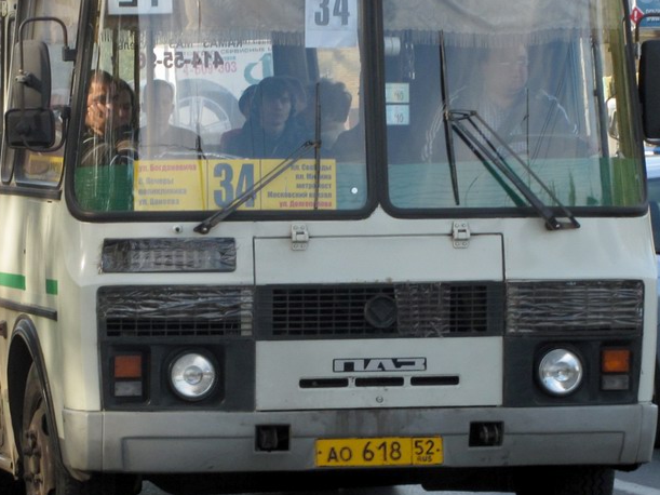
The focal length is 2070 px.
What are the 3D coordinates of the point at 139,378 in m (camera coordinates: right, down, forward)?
(-0.65, 0.45, 7.05)

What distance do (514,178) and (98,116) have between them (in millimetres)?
1457

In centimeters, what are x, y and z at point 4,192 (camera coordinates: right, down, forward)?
(-126, -21, 798)

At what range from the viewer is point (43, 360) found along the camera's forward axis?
7.41 meters

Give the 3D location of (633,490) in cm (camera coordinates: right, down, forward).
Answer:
(142, 113, 973)

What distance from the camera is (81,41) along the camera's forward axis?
280 inches

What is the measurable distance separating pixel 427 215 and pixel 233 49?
0.88 m

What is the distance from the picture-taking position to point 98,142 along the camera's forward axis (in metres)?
7.08

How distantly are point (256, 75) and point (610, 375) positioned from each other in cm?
163

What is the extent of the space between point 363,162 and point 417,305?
0.52m

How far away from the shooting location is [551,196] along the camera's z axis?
725cm

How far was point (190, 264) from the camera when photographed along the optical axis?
701 centimetres

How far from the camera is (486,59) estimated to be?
7280mm

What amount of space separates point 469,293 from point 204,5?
53.0 inches

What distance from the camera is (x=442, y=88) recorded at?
7226mm

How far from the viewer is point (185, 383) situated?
278 inches

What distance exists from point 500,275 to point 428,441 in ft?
2.05

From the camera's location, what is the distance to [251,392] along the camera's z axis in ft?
23.2
